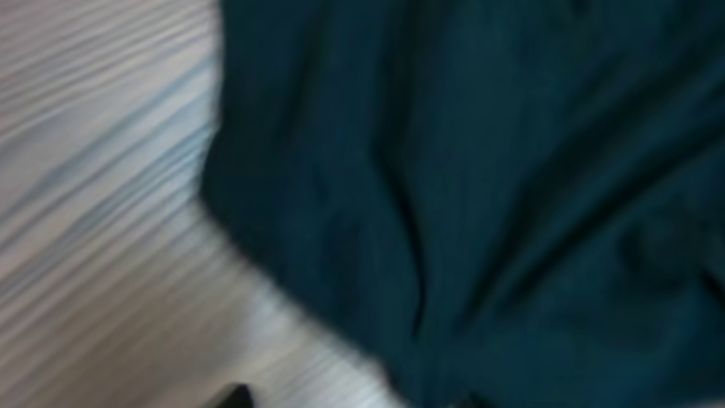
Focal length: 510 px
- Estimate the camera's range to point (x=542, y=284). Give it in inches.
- Roughly 9.9 inches
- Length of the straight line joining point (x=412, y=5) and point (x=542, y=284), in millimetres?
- Roughly 151 millimetres
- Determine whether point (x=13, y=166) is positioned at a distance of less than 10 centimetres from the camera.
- No
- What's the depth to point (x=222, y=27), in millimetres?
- Roughly 221 millimetres
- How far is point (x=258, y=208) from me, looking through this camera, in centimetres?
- Roughly 21.7 centimetres
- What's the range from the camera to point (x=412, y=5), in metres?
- Roughly 0.247 metres
